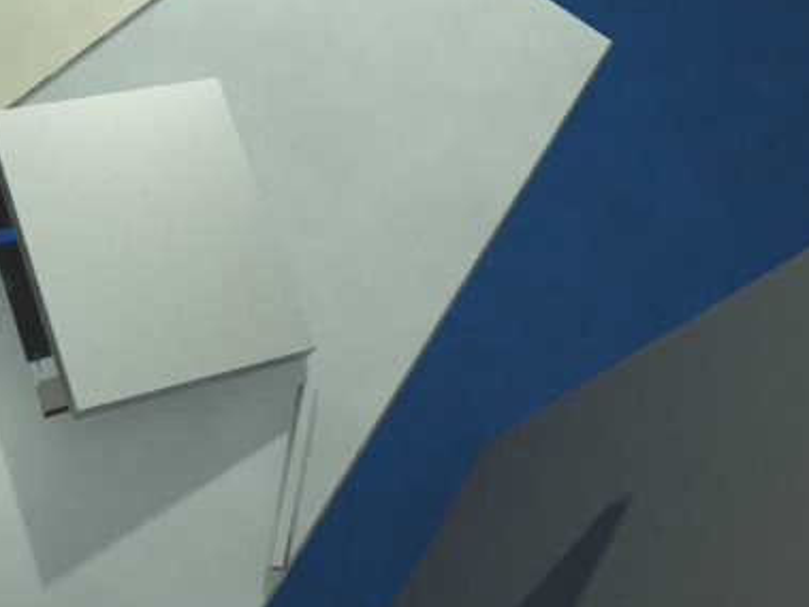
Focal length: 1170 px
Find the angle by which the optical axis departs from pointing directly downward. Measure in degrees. about 24 degrees
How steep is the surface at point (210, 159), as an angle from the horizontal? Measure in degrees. about 9 degrees
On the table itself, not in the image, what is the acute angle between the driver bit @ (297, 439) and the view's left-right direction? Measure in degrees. about 81 degrees
